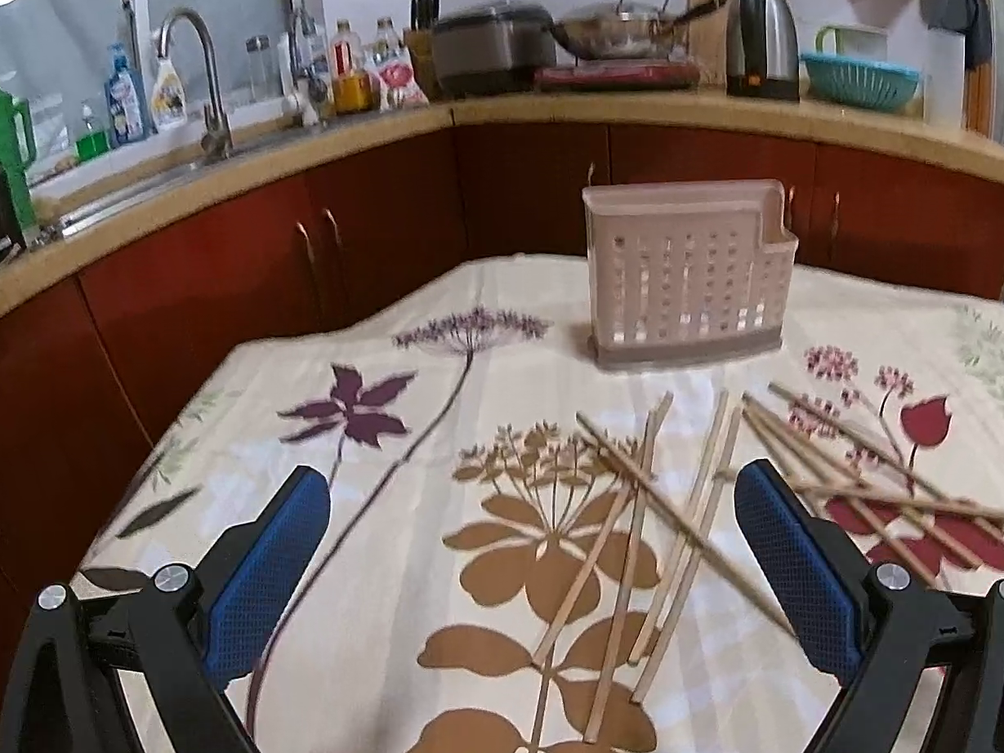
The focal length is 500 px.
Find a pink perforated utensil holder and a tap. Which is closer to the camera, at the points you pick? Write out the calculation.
Pink perforated utensil holder: pixel (690, 266), depth ≈ 38.5 cm
Tap: pixel (214, 144), depth ≈ 92.0 cm
Compare the depths: 38.5 < 92.0
Closer: pink perforated utensil holder
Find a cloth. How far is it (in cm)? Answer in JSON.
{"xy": [404, 716], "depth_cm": 19.0}
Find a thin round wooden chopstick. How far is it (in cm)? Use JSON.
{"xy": [722, 395], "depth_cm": 38.9}
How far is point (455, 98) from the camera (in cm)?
112.5
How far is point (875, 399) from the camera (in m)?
0.357
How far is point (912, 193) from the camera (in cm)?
57.7
